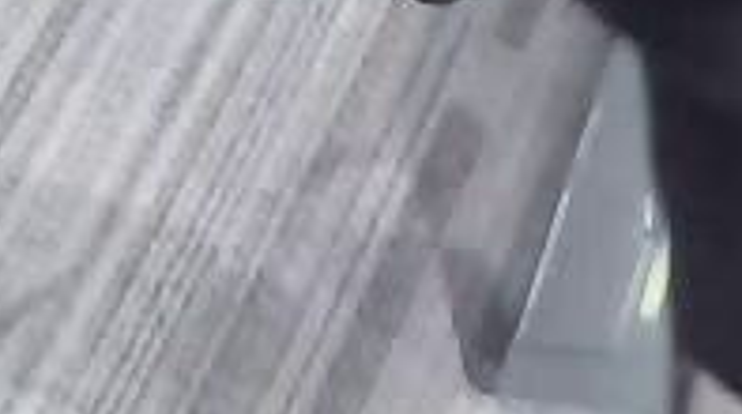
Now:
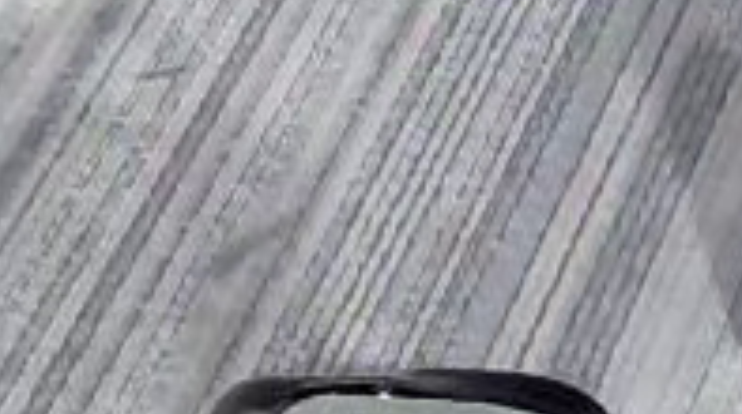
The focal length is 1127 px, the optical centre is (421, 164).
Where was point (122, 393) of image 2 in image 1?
out of view
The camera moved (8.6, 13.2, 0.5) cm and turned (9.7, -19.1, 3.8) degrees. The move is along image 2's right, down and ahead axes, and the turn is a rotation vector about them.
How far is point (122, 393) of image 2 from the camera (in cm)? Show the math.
Same point in image 1: out of view, so can't triangulate
Depth by eye ≈ 53.3 cm
